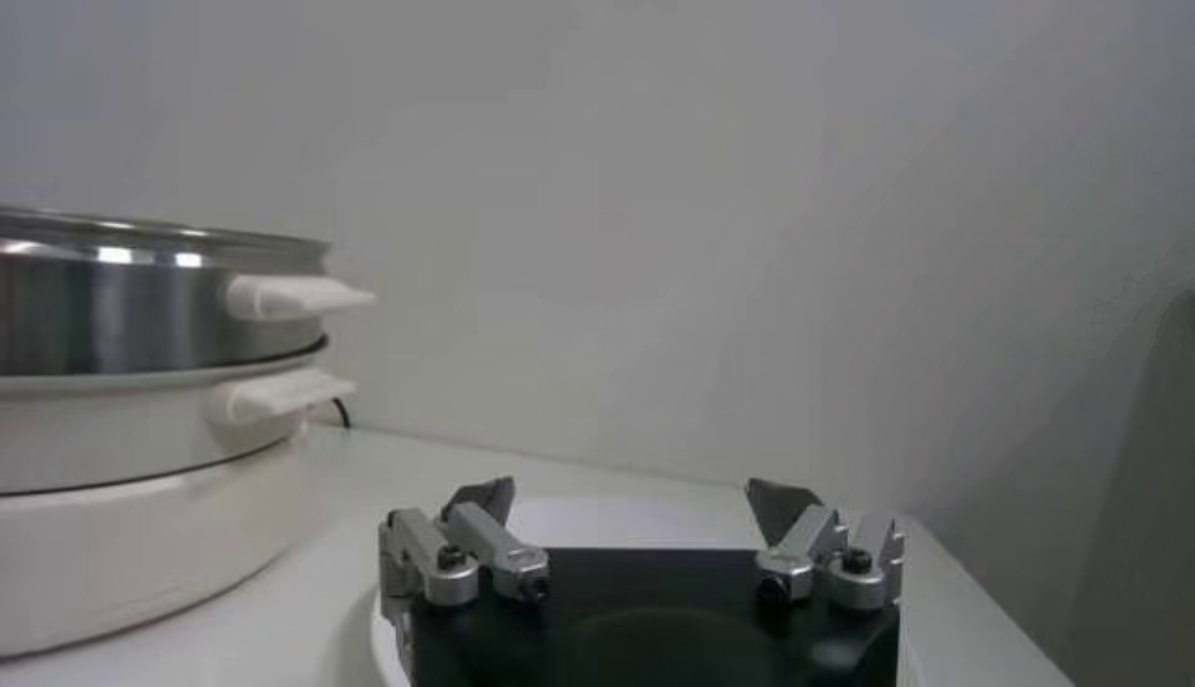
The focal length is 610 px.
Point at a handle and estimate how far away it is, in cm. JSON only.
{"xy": [264, 297], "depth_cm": 33.5}
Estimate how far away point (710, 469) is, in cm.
67.1
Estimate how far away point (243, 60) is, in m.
0.689
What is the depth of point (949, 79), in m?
0.585
